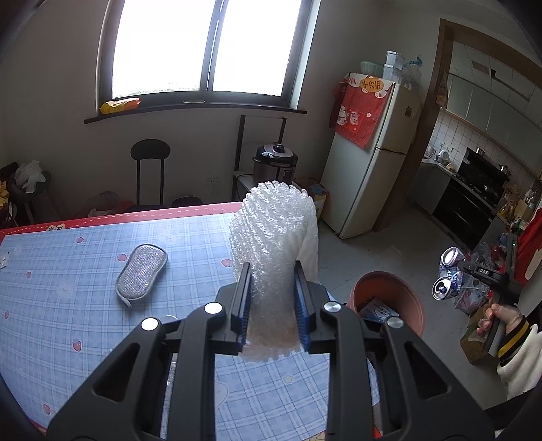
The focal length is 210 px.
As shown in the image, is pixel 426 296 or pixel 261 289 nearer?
pixel 261 289

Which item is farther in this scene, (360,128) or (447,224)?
(447,224)

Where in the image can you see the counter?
[68,258]

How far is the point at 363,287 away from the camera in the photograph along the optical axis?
54.7cm

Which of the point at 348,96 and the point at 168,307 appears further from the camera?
the point at 348,96

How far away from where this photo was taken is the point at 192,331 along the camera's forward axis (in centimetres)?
6.1

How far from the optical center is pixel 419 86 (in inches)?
42.90

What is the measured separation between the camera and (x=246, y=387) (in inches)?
10.18

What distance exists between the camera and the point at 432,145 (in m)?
2.60

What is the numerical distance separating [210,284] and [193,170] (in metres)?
1.14

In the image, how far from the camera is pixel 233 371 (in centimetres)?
27.7

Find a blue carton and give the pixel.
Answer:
(376, 309)

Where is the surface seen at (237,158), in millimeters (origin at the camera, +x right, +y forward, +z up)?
(-249, 1480, 436)

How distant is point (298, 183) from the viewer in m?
1.87

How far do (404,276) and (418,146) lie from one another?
116.0cm

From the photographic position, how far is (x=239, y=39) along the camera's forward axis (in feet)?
3.39

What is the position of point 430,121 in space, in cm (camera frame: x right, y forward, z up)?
(141.0, 131.0, 85.0)

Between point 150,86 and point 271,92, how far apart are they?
924 mm

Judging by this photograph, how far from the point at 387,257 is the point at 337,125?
124.5 centimetres

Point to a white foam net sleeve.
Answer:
[274,244]
